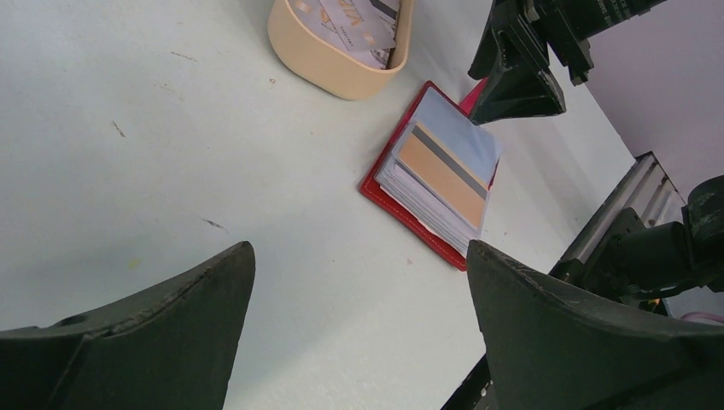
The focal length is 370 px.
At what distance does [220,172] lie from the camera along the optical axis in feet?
0.706

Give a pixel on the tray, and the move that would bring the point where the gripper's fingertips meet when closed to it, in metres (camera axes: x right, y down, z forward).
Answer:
(329, 65), offset (-0.022, -0.115, 0.102)

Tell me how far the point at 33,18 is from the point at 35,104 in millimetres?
54

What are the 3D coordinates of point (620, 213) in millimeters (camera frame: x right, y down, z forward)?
(323, 8, 458)

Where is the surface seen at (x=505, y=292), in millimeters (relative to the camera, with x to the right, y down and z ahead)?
(43, 26, 110)

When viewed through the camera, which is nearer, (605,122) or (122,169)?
(122,169)

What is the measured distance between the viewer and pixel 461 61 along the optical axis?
0.403 m

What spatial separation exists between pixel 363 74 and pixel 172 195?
147mm

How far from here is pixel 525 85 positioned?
0.910ft

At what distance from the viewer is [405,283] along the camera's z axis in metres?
0.254

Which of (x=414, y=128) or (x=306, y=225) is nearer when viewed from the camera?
(x=306, y=225)

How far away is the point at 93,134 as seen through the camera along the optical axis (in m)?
0.188

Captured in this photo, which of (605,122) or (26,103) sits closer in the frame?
(26,103)

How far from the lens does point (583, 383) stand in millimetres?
71

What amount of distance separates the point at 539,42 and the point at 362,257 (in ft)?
0.604

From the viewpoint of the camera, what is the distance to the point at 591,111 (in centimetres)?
54.8

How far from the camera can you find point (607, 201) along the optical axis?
47.8cm

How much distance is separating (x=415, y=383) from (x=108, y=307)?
0.193 meters
